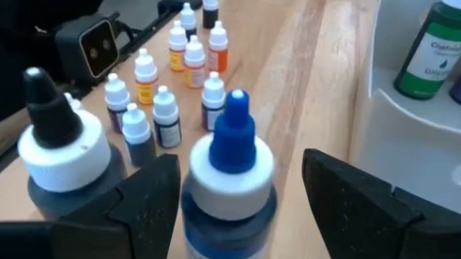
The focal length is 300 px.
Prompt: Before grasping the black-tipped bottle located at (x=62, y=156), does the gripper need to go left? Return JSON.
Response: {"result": true}

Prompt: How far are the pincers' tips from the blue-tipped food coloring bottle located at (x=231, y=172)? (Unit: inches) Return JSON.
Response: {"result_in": 0.8}

